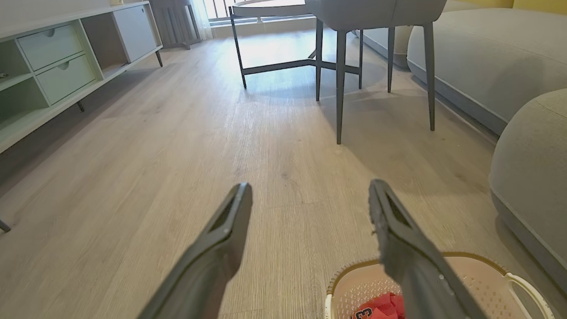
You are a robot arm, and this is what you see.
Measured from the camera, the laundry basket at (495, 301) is 44 cm away.
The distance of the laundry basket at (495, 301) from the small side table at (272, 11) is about 141 cm.
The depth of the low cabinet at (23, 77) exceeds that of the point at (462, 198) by 47 cm.
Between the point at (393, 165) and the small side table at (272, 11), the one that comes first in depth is the point at (393, 165).
